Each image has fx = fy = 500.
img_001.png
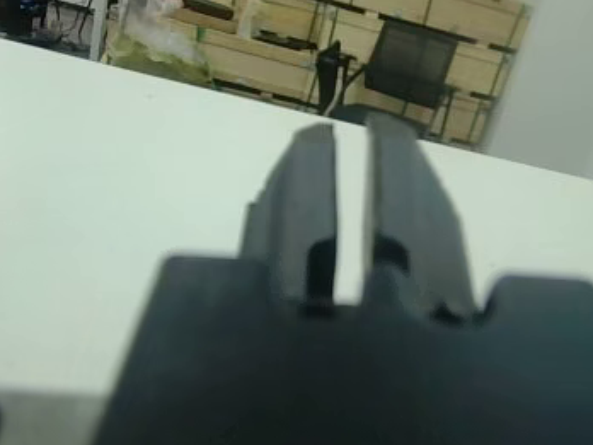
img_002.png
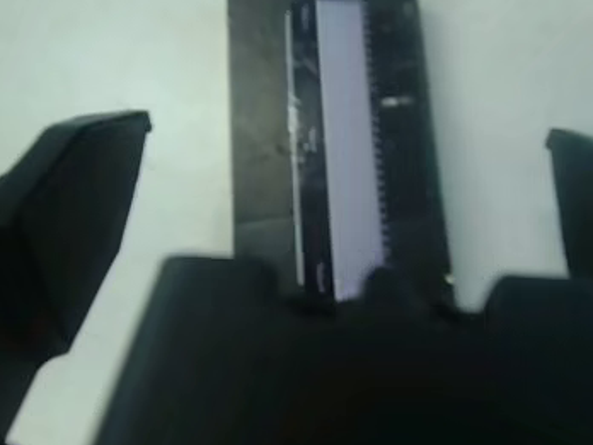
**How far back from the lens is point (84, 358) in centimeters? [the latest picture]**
16.2

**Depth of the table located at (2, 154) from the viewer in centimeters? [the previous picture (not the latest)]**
37.3

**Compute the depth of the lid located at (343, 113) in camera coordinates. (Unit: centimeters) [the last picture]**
13.4

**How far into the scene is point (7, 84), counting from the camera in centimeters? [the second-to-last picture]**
51.6

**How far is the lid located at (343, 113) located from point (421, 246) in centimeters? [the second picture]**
4.1

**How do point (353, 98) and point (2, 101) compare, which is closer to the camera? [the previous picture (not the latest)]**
point (2, 101)

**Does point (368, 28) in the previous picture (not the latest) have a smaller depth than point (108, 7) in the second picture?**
No

